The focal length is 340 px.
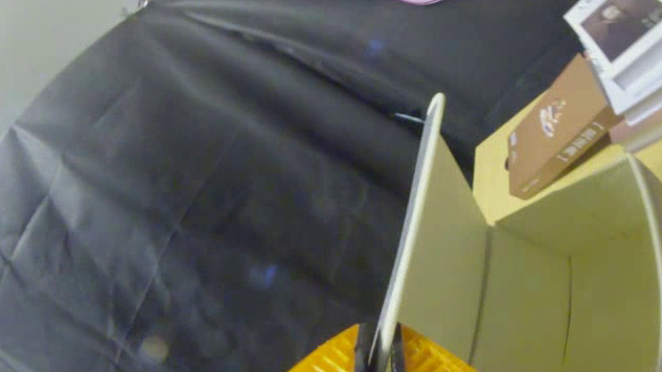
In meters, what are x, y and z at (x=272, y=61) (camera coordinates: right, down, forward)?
(-0.182, -0.416, 0.936)

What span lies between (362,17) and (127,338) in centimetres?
107.0

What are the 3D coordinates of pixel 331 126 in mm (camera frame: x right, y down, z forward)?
(-3, -187, 936)

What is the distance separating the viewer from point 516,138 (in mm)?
661

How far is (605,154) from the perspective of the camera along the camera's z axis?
0.42 meters

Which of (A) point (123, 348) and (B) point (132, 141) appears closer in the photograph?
(A) point (123, 348)

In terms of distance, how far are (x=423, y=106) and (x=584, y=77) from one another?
591 mm

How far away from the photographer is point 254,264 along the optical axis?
28.50 inches

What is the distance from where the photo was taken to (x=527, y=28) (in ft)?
2.26

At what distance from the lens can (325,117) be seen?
93.6cm

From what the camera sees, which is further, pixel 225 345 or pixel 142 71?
pixel 142 71

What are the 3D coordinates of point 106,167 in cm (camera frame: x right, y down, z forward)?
(-56.9, -5.6, 72.5)

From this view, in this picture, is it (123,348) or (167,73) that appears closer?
(123,348)

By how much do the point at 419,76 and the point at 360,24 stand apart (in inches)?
9.84

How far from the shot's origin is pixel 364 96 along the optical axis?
1.02m

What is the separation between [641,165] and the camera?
206 mm

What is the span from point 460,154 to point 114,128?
104.0 centimetres

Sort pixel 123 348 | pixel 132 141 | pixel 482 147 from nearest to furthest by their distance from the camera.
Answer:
1. pixel 123 348
2. pixel 132 141
3. pixel 482 147

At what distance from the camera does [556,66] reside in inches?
28.80

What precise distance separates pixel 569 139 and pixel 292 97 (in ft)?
2.36

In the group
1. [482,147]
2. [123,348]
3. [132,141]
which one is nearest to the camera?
[123,348]

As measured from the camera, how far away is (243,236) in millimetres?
745

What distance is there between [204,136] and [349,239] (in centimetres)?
46.8
